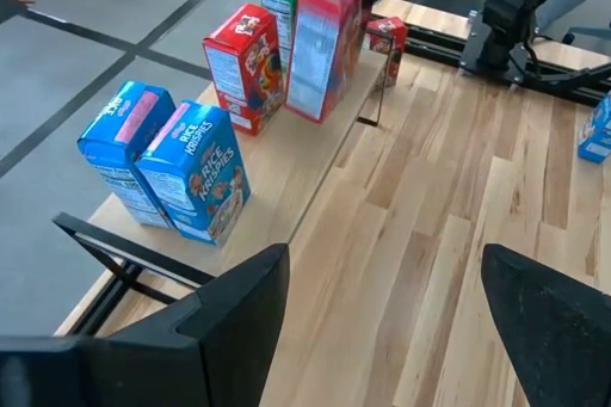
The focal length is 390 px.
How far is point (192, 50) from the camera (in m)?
2.026
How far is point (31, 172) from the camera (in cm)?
153.7
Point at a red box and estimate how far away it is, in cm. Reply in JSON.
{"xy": [240, 47], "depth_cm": 36.6}
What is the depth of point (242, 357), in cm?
7.4
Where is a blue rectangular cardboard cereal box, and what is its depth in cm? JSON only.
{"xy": [190, 164], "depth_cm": 29.1}
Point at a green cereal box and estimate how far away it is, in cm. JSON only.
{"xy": [285, 7], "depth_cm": 44.6}
